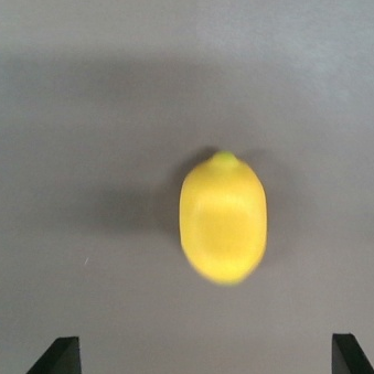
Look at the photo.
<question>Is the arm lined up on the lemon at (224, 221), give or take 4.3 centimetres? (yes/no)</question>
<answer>Yes.</answer>
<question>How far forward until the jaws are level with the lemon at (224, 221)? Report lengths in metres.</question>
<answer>0.10 metres.</answer>
